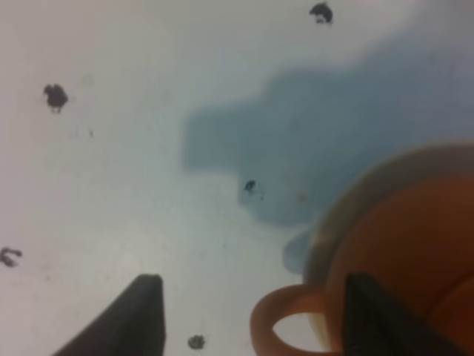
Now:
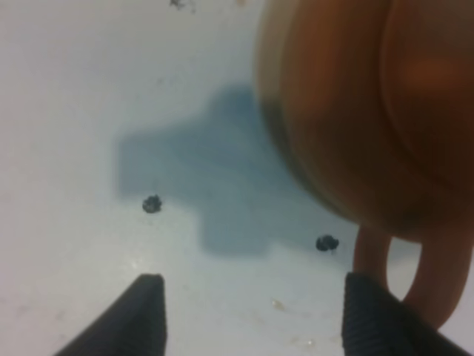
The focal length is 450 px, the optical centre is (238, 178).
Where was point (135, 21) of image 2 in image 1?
[213, 198]
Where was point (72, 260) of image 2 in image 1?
out of view
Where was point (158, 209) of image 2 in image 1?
[201, 347]
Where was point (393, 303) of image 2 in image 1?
on the gripper
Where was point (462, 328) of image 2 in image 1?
out of view
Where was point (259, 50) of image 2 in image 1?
[311, 239]
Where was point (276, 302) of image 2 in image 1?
out of view
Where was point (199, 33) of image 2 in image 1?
[264, 217]
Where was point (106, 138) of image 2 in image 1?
[169, 283]
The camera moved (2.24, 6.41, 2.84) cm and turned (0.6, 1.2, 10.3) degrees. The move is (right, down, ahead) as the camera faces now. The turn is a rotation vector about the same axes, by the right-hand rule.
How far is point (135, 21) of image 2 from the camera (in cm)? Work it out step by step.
Match in image 1: (213, 198)
Lens distortion: small
Corrected for the turn = (213, 198) rotated by (-0.6, -1.2, -10.3) degrees = (208, 208)
Parallax in y = 208 - 21 = 187 px
Pixels from centre = 208 - 178 = 30 px
Depth = (focal length * move down - pixels from centre * move ahead) / parallax = (450 * 6.41 - 30 * 2.84) / 187 = (2884.5 - 85.2) / 187 = 2799.3 / 187 = 15.0 cm
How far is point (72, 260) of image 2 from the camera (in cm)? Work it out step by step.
Match in image 1: out of view, so can't triangulate
Estimated depth: about 16.6 cm
